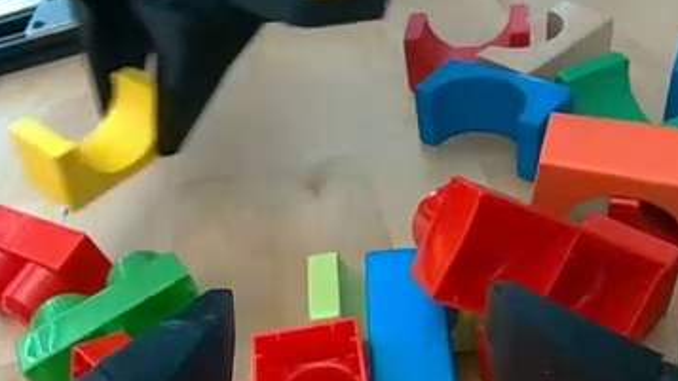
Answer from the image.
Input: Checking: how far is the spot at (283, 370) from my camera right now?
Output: about 174 millimetres
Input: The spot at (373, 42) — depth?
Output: about 378 millimetres
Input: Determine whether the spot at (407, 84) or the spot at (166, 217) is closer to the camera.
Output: the spot at (166, 217)
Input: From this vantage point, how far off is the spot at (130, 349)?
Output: about 78 millimetres
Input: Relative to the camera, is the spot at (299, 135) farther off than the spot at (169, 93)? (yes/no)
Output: yes
